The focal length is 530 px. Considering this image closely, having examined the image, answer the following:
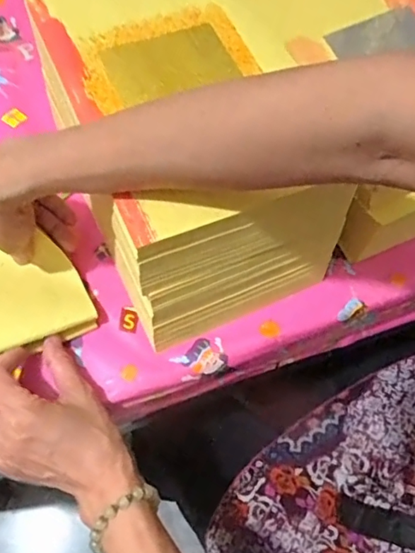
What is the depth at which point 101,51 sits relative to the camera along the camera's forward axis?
378 mm

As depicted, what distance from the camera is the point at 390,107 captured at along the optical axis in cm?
22.8

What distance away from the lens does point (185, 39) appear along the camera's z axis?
39.3cm

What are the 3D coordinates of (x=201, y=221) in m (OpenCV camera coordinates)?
(-0.004, -0.034, 0.325)

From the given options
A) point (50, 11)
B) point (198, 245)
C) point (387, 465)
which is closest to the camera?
point (198, 245)

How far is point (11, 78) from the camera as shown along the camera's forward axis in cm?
55.1

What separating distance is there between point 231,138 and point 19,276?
265 mm

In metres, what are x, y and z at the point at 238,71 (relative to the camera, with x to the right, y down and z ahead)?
(0.022, -0.148, 0.381)

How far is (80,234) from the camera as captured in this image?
46.8 cm

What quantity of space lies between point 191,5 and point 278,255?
20.3 cm

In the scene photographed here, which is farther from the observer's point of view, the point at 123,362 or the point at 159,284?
the point at 123,362

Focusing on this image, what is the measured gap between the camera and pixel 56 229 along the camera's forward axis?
445 millimetres

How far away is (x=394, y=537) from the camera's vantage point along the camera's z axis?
417 mm

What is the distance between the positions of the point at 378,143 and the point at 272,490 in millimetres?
418

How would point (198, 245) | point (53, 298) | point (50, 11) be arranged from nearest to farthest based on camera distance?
point (198, 245), point (50, 11), point (53, 298)

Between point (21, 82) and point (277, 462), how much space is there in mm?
485

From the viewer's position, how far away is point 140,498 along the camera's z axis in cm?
36.1

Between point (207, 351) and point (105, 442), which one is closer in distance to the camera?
point (105, 442)

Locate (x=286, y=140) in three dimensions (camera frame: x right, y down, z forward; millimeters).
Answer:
(38, -65, 254)

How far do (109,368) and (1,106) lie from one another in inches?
11.58

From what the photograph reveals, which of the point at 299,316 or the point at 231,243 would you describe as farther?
the point at 299,316

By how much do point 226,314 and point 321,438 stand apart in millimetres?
246

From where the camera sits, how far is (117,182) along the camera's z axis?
12.05 inches
